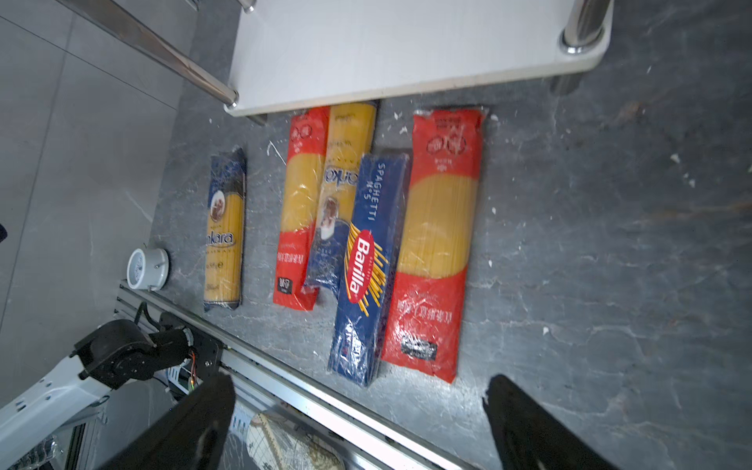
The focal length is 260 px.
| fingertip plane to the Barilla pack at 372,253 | 21 cm |
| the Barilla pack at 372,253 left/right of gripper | right |
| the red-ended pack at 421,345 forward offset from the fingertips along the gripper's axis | 15 cm |
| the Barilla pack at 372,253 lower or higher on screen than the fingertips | higher |
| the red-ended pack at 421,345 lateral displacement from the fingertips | right by 7 cm |
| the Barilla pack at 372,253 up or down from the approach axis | down |
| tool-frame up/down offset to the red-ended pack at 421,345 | down by 15 cm |
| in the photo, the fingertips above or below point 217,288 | below |
